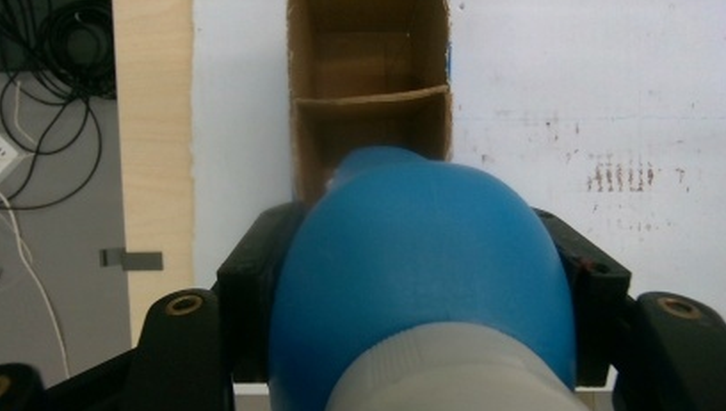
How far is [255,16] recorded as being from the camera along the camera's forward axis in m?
0.402

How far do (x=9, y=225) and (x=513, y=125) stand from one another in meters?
1.376

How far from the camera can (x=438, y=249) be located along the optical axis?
0.223 feet

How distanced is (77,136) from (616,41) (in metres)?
1.285

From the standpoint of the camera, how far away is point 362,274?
6.7cm

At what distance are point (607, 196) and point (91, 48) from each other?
1292 mm

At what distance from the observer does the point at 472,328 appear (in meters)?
0.060

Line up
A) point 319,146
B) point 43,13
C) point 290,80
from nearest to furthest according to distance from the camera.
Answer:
1. point 290,80
2. point 319,146
3. point 43,13

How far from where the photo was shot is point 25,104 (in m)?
1.090

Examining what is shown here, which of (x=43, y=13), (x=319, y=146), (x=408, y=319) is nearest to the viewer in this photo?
(x=408, y=319)

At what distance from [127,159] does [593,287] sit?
46.7cm

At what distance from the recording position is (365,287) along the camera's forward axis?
0.066 metres

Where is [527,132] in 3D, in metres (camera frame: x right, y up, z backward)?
(0.175, 0.078, -0.407)

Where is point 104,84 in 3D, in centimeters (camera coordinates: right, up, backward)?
(-72.5, 33.9, -108.1)

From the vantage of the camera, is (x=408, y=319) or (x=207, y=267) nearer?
(x=408, y=319)

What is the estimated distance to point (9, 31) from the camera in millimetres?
1069

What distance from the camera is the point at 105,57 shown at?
107.8 cm

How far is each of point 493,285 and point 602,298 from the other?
25 mm

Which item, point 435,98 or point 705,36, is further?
point 705,36

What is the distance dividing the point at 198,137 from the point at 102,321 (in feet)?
3.306

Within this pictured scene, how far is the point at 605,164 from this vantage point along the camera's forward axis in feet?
1.347

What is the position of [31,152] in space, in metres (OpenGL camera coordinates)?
(-0.943, 0.152, -1.099)
